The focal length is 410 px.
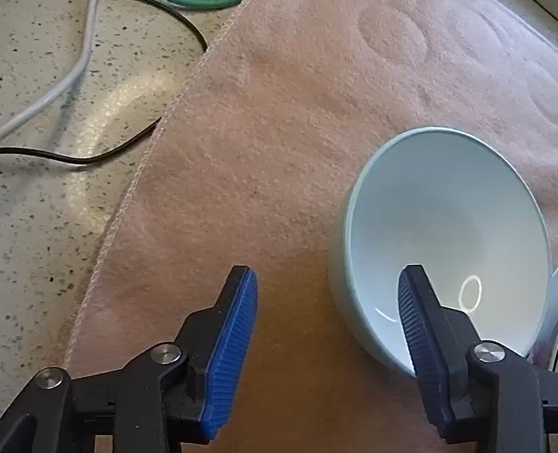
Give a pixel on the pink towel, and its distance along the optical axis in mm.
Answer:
[338, 76], 219 mm

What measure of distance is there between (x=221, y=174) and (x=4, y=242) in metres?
0.125

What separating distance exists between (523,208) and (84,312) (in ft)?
0.668

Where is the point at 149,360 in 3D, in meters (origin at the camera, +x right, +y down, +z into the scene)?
(-0.028, 0.029, 0.081)

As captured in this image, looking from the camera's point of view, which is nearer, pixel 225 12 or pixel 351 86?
pixel 351 86

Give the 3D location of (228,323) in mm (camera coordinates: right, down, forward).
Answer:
(-13, 24, 98)

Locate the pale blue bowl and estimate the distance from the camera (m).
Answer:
(444, 241), 0.181 m

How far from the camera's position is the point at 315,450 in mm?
173

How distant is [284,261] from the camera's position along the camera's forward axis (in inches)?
7.46

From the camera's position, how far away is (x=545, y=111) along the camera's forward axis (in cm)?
27.5

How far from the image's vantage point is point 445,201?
178 millimetres

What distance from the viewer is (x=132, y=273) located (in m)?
0.166

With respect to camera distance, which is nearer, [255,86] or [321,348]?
[321,348]

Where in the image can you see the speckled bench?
[8,142]

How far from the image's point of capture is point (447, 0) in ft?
0.897

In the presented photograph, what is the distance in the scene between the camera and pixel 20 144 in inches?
7.54

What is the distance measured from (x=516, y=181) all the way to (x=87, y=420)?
19.0cm

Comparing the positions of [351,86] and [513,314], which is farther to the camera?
[351,86]

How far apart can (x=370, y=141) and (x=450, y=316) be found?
146mm

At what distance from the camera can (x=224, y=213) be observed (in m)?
0.185
